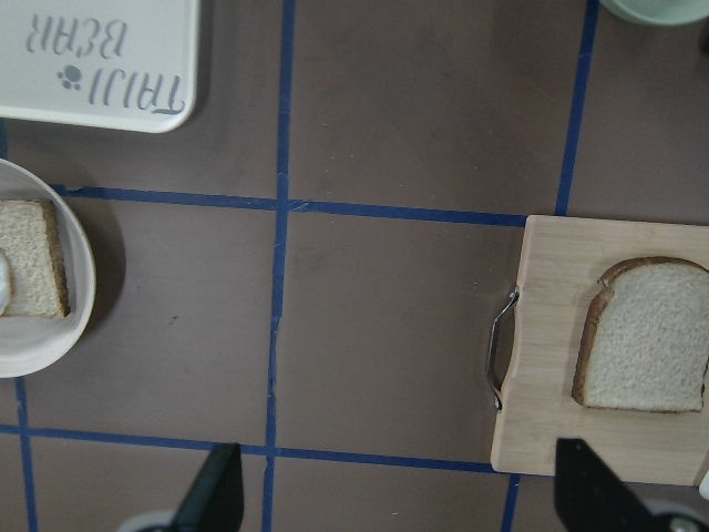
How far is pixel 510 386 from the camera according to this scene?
1.503 feet

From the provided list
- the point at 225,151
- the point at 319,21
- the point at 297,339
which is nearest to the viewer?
the point at 319,21

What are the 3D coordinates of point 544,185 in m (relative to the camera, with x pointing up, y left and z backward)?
(0.065, -0.154, -0.429)

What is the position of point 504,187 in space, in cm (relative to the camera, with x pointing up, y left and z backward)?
(6.3, -12.1, -43.1)

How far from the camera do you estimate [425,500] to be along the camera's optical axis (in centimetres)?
50.2

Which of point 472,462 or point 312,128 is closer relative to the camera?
point 312,128

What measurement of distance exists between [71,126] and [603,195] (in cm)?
45.3

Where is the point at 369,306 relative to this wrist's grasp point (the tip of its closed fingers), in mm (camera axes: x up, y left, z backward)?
(21, 3, -299)

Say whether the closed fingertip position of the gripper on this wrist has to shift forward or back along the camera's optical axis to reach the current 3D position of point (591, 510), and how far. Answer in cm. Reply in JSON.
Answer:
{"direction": "back", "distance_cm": 3.7}

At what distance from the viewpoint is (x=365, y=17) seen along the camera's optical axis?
0.405m

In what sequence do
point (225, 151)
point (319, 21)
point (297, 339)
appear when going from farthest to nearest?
1. point (297, 339)
2. point (225, 151)
3. point (319, 21)

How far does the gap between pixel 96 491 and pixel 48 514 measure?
0.209ft

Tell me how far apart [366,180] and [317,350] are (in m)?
0.162

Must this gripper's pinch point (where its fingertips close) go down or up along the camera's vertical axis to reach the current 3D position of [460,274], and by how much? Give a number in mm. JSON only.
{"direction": "up", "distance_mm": 50}

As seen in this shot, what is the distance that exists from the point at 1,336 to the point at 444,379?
16.32 inches

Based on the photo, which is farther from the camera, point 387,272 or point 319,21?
point 387,272

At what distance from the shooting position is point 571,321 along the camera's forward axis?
1.450ft

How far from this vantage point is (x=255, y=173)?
0.436 metres

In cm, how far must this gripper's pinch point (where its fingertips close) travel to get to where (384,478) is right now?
37.0

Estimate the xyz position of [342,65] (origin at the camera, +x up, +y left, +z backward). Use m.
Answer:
(0.159, 0.015, -0.414)

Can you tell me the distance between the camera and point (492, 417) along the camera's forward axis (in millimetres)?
480

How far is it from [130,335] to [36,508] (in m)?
0.226

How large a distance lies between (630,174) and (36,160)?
50.6 cm

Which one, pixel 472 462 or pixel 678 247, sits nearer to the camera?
pixel 678 247

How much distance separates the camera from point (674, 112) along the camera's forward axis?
0.412 meters

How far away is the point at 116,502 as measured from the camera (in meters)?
0.517

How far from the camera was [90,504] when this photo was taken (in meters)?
0.519
